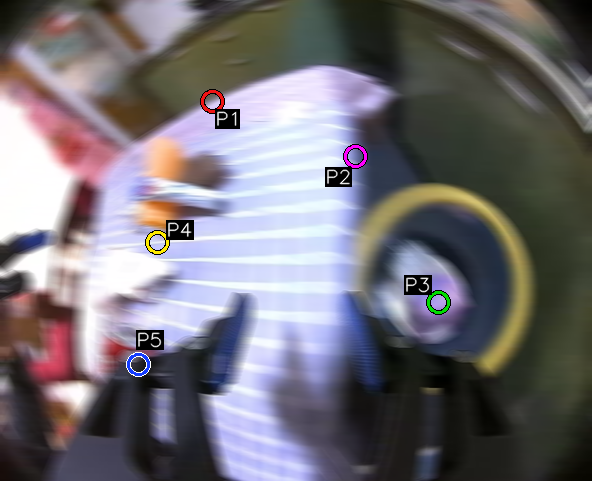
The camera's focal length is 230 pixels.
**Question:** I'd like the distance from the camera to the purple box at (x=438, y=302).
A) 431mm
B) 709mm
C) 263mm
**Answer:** C

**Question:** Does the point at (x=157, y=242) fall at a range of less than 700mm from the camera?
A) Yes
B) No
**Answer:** A

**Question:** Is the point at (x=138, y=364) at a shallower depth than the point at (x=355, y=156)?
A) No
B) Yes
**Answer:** B

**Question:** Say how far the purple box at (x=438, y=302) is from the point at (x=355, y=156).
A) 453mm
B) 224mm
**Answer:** B

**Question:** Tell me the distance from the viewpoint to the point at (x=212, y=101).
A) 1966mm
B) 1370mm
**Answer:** B

